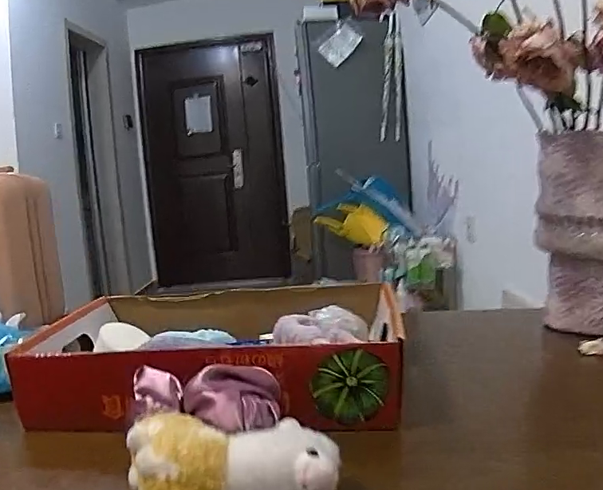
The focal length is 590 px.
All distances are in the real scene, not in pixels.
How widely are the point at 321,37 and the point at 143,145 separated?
7.636ft

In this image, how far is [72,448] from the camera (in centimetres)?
42.5

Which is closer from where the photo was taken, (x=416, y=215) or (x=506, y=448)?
(x=506, y=448)

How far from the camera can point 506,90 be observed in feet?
4.994

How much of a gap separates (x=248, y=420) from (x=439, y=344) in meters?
0.337

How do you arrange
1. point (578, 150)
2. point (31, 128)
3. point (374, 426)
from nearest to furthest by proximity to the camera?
point (374, 426) < point (578, 150) < point (31, 128)

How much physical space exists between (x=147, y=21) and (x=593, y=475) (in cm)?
512.5

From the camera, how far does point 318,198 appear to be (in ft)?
10.689

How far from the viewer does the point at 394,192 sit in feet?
10.546

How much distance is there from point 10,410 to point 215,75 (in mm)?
4661

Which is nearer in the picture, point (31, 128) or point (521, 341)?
point (521, 341)

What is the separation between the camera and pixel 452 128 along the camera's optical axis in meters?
2.206

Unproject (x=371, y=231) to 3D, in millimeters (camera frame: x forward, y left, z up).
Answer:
(2775, -325, 69)

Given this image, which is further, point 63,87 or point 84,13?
point 84,13

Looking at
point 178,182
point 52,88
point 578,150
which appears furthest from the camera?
point 178,182

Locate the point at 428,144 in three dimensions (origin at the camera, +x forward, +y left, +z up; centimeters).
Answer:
(263.9, -57.3, 46.9)

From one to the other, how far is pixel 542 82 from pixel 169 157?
4.651m

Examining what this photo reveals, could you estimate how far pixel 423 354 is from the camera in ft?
2.002

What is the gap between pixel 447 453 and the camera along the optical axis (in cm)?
39.1

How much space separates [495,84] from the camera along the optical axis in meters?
1.605

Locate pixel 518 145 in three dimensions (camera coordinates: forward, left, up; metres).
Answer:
(1.477, -0.563, 0.277)

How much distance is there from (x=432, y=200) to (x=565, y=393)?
7.151ft

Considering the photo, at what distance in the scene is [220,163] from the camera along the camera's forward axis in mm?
4938
